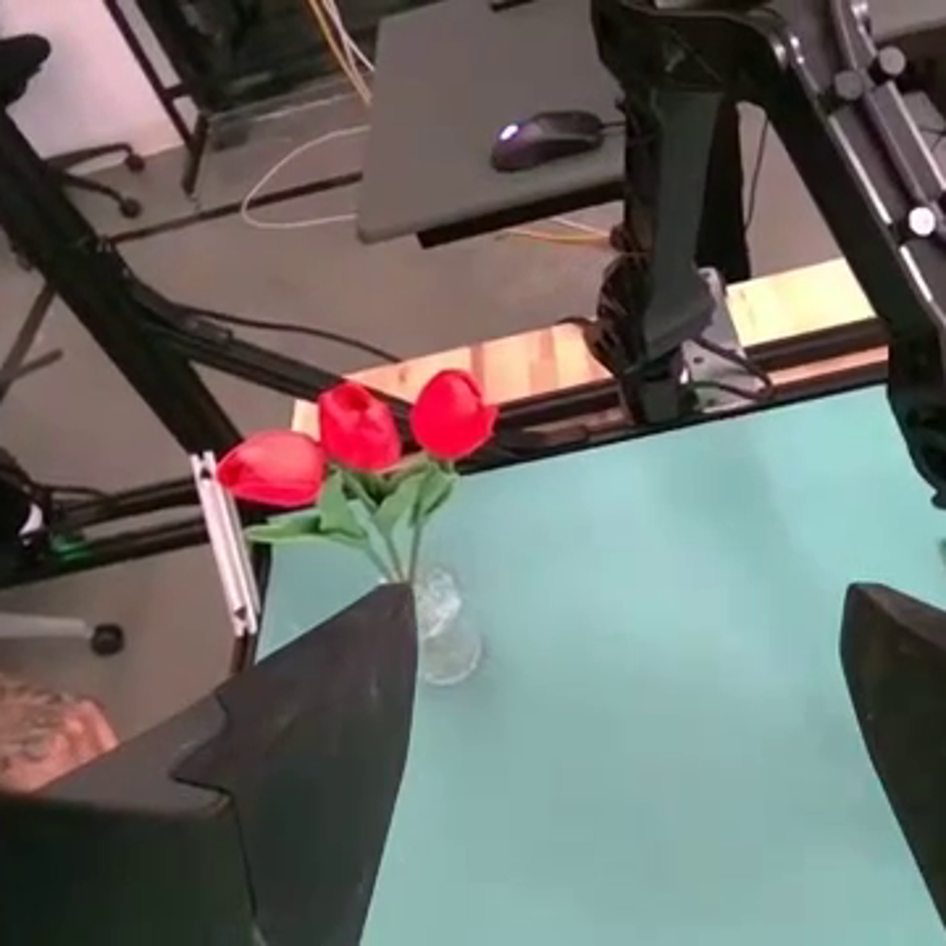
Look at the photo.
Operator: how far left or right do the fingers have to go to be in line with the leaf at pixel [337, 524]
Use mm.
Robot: left: 129
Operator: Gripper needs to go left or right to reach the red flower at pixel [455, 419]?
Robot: left
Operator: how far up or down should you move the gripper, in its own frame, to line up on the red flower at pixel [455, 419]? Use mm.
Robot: down: 50
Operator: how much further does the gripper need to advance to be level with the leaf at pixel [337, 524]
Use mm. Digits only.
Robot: 302
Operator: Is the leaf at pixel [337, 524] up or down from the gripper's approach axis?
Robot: down
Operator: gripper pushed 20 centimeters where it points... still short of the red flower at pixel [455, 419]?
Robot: yes
